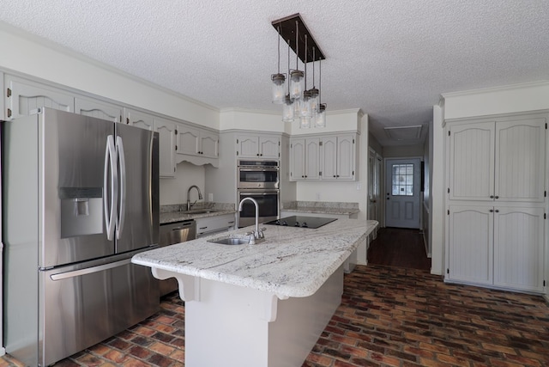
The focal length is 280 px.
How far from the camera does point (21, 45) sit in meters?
2.10

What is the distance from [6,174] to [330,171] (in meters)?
3.69

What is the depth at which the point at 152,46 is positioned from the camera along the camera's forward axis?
2.31 metres

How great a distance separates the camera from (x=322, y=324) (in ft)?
7.65

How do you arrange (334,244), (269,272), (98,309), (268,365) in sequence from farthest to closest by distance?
(98,309), (334,244), (268,365), (269,272)

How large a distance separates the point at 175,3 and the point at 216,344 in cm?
207

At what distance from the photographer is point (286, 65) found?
8.73ft

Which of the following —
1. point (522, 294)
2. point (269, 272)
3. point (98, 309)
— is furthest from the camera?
point (522, 294)

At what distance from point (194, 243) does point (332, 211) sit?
2676mm

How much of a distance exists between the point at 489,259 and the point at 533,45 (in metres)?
2.36

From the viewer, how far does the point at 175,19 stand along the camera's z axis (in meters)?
1.92

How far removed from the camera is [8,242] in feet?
6.59

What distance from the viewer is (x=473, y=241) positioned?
344cm

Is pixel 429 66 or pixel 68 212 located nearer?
pixel 68 212

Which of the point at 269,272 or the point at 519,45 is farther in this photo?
the point at 519,45

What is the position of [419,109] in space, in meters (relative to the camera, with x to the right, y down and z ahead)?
(2.16, -1.10, 4.16)

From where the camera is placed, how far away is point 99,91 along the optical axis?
2.64m

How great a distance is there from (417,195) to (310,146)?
4624 mm

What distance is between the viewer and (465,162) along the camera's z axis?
346 cm

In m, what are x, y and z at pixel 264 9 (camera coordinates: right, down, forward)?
(-0.06, -1.13, 1.81)

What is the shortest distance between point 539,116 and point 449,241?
1.71m

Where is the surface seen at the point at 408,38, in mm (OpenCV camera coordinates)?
(1037, -1120, 2150)

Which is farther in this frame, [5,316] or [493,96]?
[493,96]
